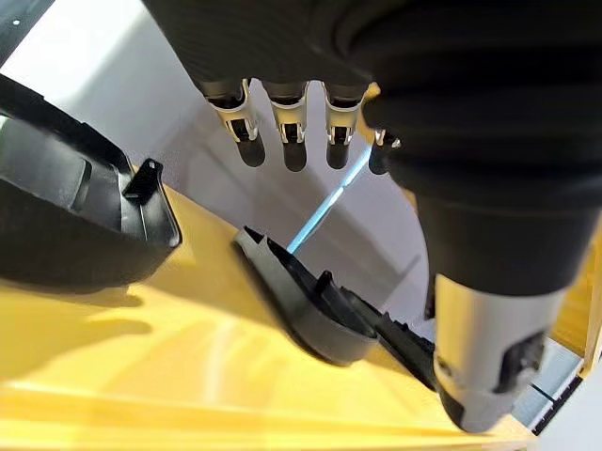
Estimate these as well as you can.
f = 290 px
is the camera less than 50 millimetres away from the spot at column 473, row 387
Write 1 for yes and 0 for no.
0

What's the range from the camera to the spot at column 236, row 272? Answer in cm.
33.5 centimetres.

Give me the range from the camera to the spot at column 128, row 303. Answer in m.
0.151 metres.

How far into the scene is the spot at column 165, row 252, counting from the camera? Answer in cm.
15.1 centimetres.

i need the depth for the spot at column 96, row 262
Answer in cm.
12.4 centimetres.

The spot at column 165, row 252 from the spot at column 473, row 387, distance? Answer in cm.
14.2 centimetres.

